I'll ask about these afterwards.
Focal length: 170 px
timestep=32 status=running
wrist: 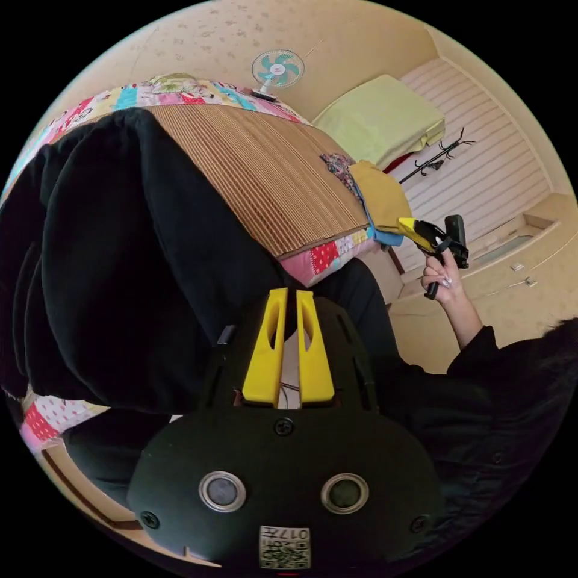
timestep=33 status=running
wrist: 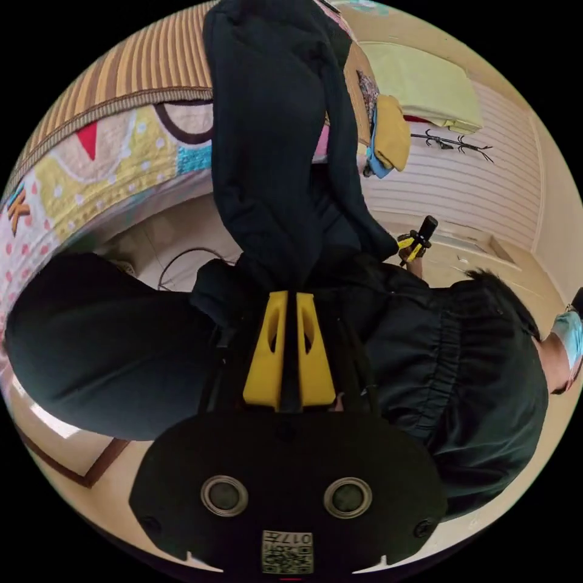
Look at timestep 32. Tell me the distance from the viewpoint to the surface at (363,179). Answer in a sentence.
Looking through the camera, the surface at (363,179) is about 68.9 centimetres away.
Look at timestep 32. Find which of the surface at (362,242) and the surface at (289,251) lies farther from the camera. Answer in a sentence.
Given the surface at (362,242) and the surface at (289,251), the farther one from the lens is the surface at (362,242).
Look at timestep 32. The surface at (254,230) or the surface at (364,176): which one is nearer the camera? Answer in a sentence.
When the surface at (254,230) and the surface at (364,176) are compared by distance to the camera, the closer is the surface at (254,230).
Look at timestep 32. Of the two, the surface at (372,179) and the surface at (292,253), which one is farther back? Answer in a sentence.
From the camera's viewpoint, the farther of the surface at (372,179) and the surface at (292,253) is the surface at (372,179).
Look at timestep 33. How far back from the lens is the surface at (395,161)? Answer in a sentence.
In camera coordinates, the surface at (395,161) has a depth of 61.5 centimetres.
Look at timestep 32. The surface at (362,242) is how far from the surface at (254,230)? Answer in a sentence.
The straight-line distance between the surface at (254,230) and the surface at (362,242) is 45.3 centimetres.
